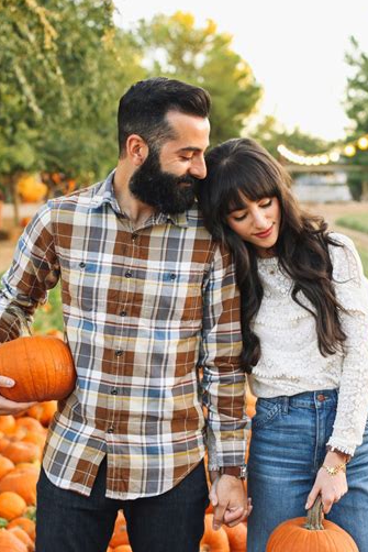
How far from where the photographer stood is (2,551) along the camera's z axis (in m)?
3.06

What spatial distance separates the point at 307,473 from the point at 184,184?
0.99m

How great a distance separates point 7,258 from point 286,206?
49.6 feet

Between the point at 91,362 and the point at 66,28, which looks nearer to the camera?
the point at 91,362

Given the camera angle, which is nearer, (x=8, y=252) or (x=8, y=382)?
(x=8, y=382)

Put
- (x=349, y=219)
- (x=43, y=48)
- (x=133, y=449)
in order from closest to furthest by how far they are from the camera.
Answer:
(x=133, y=449), (x=43, y=48), (x=349, y=219)

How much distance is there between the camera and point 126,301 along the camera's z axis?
7.17 ft

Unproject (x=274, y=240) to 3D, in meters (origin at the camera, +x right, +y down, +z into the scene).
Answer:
(0.29, -0.11, 2.24)

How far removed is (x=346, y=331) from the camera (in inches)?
86.4

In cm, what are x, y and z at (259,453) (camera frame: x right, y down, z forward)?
(25, 58, 231)

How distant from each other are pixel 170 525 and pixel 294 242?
0.97m

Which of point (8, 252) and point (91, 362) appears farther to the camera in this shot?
point (8, 252)

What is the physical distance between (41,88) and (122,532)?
7882mm

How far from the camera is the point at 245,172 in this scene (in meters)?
2.19

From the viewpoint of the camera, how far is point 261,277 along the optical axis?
2.32 meters

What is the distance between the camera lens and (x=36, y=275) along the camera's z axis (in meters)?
2.33

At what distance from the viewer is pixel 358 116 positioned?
5487 cm

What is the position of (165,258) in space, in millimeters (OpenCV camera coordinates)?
(-58, -53, 2217)

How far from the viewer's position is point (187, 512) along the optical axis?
7.23 feet

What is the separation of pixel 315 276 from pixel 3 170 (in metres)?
16.1

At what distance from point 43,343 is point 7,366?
143 millimetres

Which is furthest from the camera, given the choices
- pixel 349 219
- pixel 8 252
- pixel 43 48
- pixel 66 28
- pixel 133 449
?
pixel 349 219

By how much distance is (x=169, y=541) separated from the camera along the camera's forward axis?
2187 mm
